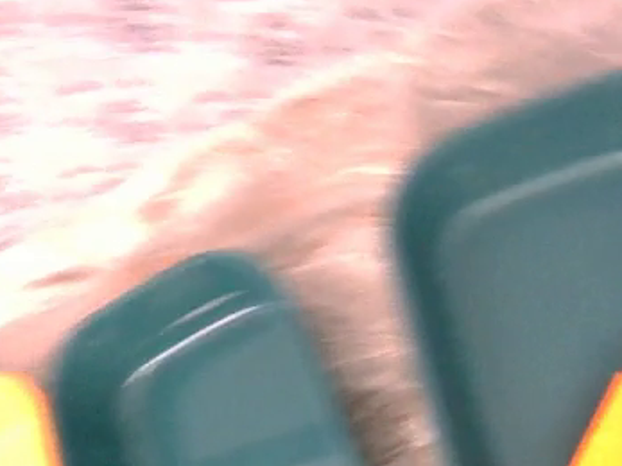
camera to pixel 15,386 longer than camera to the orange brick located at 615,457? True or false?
true
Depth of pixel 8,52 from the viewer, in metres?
0.409 m
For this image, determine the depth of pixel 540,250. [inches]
14.8 in
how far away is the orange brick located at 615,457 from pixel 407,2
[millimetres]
307 mm
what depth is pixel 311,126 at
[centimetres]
46.9 cm
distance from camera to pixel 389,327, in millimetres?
400 mm
